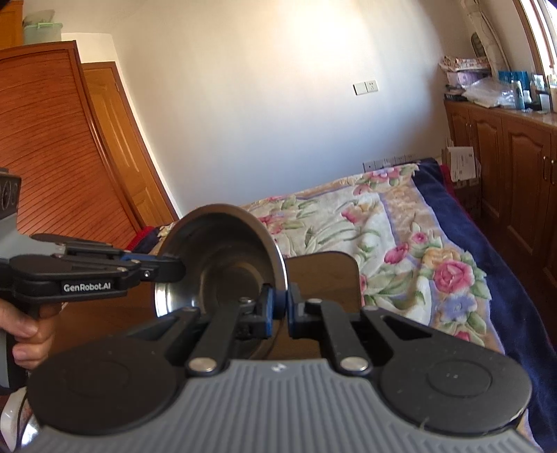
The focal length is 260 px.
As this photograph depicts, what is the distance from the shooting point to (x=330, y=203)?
1067mm

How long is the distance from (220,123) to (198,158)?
37.2 centimetres

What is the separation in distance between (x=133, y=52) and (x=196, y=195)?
1534 mm

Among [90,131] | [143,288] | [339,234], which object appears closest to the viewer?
[143,288]

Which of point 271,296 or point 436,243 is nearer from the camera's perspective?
point 271,296

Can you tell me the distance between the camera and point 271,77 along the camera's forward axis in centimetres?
163.6

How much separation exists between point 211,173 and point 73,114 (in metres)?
1.301

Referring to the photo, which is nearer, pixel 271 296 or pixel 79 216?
pixel 271 296

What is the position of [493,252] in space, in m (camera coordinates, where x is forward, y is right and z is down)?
(0.523, 0.579, 0.064)

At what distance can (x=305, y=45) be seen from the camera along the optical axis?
4.820 feet

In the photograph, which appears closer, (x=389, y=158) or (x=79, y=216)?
(x=79, y=216)

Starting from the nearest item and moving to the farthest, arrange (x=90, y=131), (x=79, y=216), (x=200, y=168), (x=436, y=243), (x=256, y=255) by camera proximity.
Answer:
1. (x=256, y=255)
2. (x=436, y=243)
3. (x=79, y=216)
4. (x=90, y=131)
5. (x=200, y=168)

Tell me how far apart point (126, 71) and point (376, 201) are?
7.820ft

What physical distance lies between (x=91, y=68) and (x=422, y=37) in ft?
8.557

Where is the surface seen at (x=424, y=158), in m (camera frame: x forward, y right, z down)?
(1.674, 1.083, -0.527)

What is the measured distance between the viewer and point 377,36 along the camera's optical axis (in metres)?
1.321

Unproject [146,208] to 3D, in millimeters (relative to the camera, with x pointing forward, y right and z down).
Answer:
(2005, -1159, -172)

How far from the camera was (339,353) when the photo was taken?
0.198ft

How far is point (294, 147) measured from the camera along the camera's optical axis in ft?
6.119

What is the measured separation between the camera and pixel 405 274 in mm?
581

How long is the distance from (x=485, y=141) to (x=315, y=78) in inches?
47.12

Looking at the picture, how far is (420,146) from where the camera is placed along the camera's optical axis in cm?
163.9

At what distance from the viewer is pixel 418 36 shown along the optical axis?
123.5 cm
